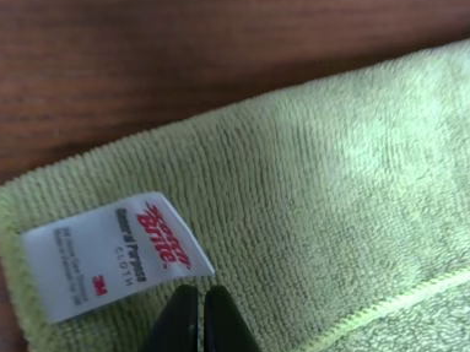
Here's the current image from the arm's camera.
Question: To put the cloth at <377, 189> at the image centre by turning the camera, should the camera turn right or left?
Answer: right

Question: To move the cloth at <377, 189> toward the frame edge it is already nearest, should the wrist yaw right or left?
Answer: left

